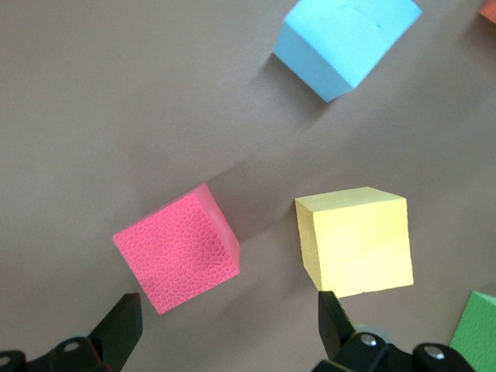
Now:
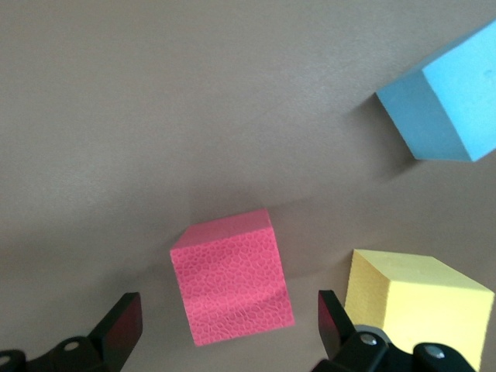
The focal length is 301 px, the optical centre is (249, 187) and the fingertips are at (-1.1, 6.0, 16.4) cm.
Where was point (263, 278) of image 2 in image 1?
[200, 239]
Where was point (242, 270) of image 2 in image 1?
[178, 237]
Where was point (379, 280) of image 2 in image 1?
[308, 216]
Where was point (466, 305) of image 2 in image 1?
[385, 216]
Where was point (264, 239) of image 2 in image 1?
[189, 204]
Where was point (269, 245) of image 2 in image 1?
[195, 209]
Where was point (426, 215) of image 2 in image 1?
[351, 150]
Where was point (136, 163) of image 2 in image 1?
[78, 173]
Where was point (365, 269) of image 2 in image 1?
[302, 212]
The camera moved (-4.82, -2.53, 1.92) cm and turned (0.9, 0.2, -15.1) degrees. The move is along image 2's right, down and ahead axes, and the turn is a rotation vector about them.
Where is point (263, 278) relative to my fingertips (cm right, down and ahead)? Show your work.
Match in image 1: (200, 239)
Lens distortion: small
Corrected for the turn = (200, 239) rotated by (-0.9, -0.2, 15.1) degrees = (186, 229)
Disparity in x = 186 − 263 = -77 px
Pixels from centre = 186 − 249 = -63 px
Depth = (focal length × move right − pixels from centre × move ahead) / disparity = (301 × (-4.82) − (-63) × 1.92) / (-77) = (-1450.82 − (-120.96)) / (-77) = -1329.86 / (-77) = 17.3 cm
Right of the camera = (x − centre x) × depth / focal length = (263 − 249) × 17.3 / 301 = 0.8 cm
Down from the camera = (y − centre y) × depth / focal length = (278 − 187) × 17.3 / 301 = 5.2 cm
Offset = (right, down, depth) − fingertips = (0.8, 5.2, 17.3) − (-1.1, 6.0, 16.4) = (1.9, -0.8, 0.9) cm
Between the fingers? maybe
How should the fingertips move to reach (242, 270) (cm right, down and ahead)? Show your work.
Match in image 1: (178, 237)
Lens distortion: small
Corrected for the turn = (178, 237) rotated by (-0.9, -0.2, 15.1) degrees = (166, 221)
Disparity in x = 166 − 242 = -76 px
Pixels from centre = 166 − 249 = -83 px
Depth = (focal length × move right − pixels from centre × move ahead) / disparity = (301 × (-4.82) − (-83) × 1.92) / (-76) = (-1450.82 − (-159.36)) / (-76) = -1291.46 / (-76) = 17.0 cm
Right of the camera = (x − centre x) × depth / focal length = (242 − 249) × 17.0 / 301 = -0.4 cm
Down from the camera = (y − centre y) × depth / focal length = (270 − 187) × 17.0 / 301 = 4.7 cm
Offset = (right, down, depth) − fingertips = (-0.4, 4.7, 17.0) − (-1.1, 6.0, 16.4) = (0.7, -1.3, 0.6) cm
Between the fingers? maybe
